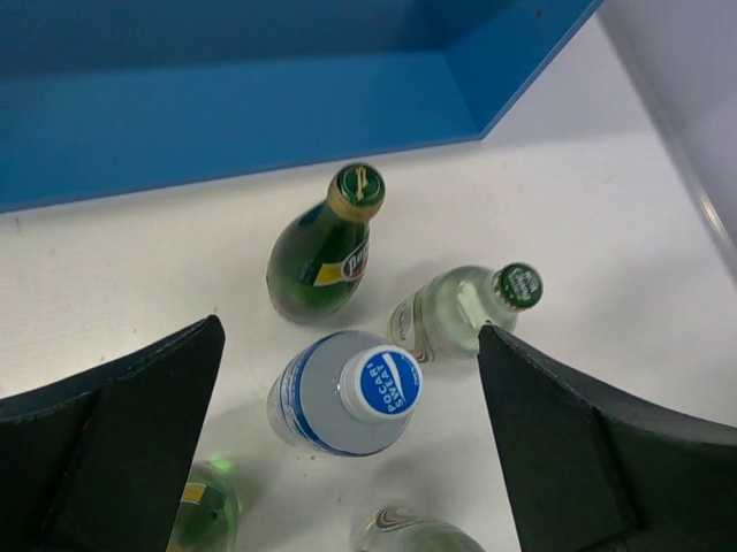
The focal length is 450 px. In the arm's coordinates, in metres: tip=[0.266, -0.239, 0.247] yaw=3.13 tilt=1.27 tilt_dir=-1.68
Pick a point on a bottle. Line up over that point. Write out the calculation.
Bottle: at (343, 397)
Spot straight below the gripper: (306, 369)
Gap right in the picture ≈ 0.011 m
Gap up in the picture ≈ -0.016 m
Picture right, in the arm's axes = (cos(yaw), sin(yaw)) = (cos(3.13), sin(3.13)) = (-1.000, 0.012)
Picture up, in the arm's axes = (-sin(yaw), cos(yaw)) = (-0.012, -1.000)
Move = gap right * picture right + gap up * picture up = 0.011 * (-1.000, 0.012) + (-0.016) * (-0.012, -1.000) = (-0.011, 0.016) m
New position = tip + move = (0.266, -0.239) + (-0.011, 0.016) = (0.255, -0.223) m
Distance to move = sqrt((-0.011)^2 + 0.016^2) = 0.019 m
Lined up already (within 0.02 m)? 0.019 < 0.02, so yes
